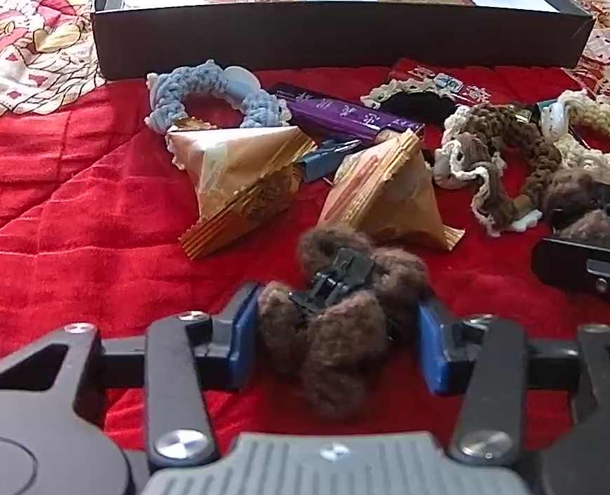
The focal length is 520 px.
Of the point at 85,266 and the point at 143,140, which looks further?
the point at 143,140

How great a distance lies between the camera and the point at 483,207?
0.628 ft

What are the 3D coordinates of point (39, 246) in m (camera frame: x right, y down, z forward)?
(-0.103, 0.003, 0.183)

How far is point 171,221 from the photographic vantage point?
0.649 feet

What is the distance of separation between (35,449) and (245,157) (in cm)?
12.9

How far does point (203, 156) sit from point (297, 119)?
7.1 centimetres

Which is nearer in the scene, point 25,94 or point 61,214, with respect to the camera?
point 61,214

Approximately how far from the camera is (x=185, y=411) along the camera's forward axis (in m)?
0.076

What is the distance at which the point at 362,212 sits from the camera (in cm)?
17.4

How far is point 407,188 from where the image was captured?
6.94 inches

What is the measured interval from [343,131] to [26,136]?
5.98 inches

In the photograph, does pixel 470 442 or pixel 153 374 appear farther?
pixel 153 374

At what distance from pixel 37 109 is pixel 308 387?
202 mm

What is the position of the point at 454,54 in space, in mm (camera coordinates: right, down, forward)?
(91, -116, 291)

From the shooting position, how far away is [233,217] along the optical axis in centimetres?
17.9

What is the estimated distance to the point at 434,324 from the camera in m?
0.118

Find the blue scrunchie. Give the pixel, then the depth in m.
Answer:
(213, 87), 0.238 m

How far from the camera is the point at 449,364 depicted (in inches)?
4.06
